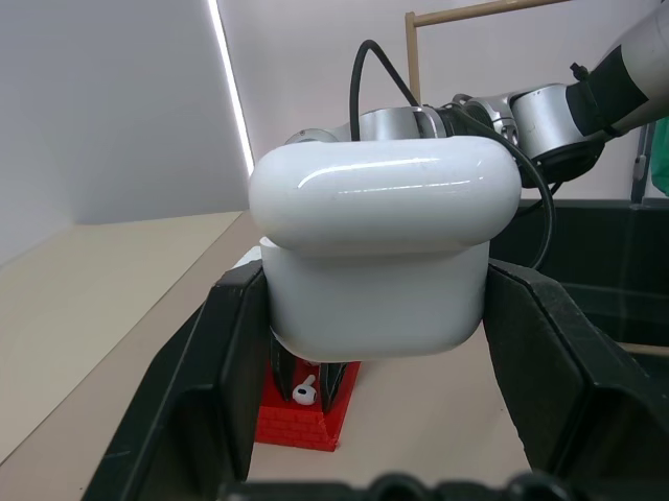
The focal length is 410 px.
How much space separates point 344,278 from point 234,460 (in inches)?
1.58

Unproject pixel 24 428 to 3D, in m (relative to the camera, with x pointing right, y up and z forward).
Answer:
(-0.240, -0.137, 0.313)

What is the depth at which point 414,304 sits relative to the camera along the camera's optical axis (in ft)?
0.293

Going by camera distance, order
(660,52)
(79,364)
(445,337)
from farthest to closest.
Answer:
(79,364) > (660,52) > (445,337)

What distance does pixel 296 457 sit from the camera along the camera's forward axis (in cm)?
25.5

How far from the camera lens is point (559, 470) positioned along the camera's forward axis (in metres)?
0.066

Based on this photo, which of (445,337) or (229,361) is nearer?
(229,361)

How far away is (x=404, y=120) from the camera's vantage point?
10.78 inches

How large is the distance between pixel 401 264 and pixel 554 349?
33 millimetres

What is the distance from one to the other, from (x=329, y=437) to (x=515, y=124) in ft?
0.842

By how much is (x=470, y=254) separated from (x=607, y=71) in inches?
10.77

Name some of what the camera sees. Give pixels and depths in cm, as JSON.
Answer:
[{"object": "case", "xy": [381, 261], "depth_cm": 8.6}]

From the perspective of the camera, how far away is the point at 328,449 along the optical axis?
264mm

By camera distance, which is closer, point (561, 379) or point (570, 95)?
point (561, 379)

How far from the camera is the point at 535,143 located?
0.974 feet

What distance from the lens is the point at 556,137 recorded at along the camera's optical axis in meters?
0.291

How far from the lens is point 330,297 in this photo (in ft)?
0.293

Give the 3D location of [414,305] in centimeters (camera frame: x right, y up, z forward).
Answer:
(1.7, -1.2, 8.9)
